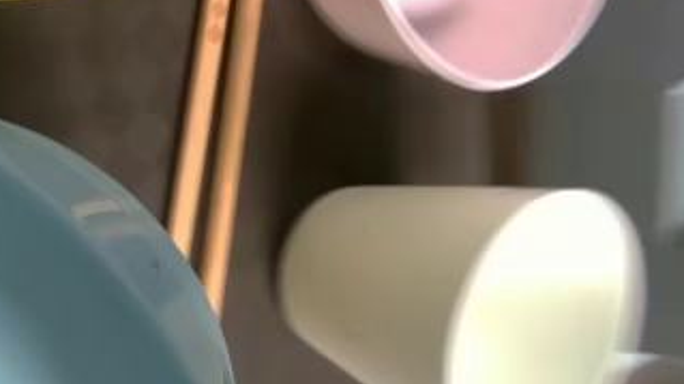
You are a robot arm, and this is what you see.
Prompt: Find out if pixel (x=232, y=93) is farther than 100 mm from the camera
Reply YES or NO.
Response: YES

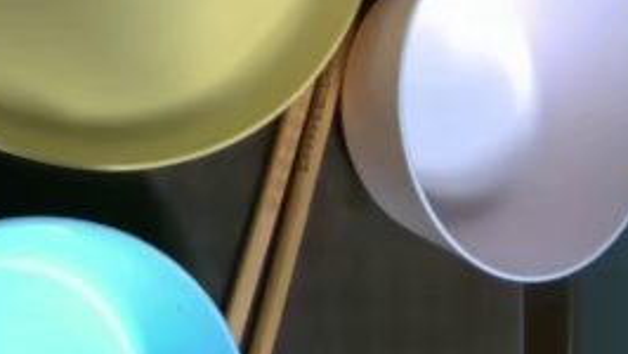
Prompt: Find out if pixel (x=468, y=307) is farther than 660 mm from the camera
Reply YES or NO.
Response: NO

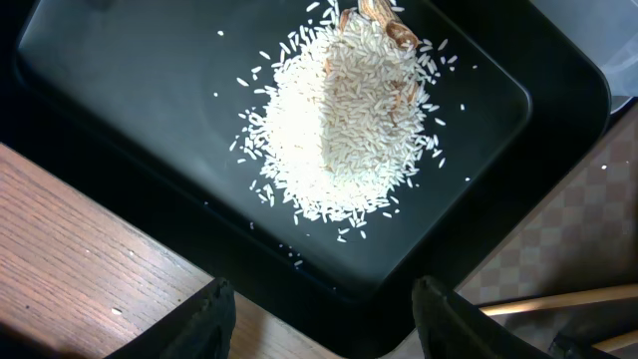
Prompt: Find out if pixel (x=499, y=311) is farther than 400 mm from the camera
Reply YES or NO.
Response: NO

